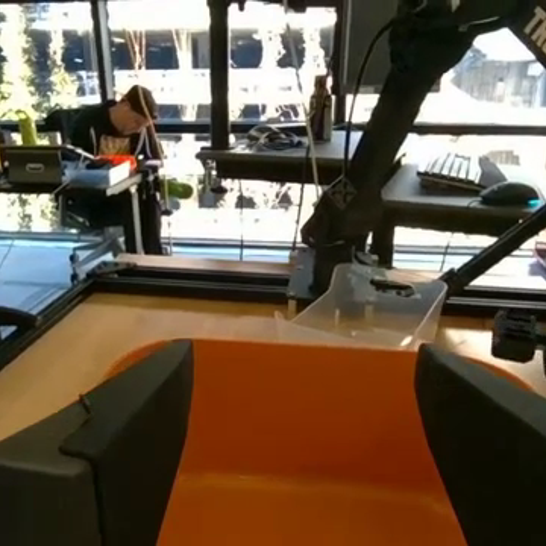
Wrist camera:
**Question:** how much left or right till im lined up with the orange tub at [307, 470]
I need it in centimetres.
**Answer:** Maybe 3 cm right.

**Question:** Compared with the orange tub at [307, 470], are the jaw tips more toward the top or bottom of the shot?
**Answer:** The jaw tips are nearer the top of the shot than the orange tub at [307, 470].

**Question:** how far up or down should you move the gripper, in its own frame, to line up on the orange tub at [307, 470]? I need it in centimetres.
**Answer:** It's 22 cm down.

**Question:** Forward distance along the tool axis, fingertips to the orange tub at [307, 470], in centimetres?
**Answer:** Estimated 21 cm.

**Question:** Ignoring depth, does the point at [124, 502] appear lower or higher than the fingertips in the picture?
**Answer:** In the picture, the point at [124, 502] appears lower than the fingertips.

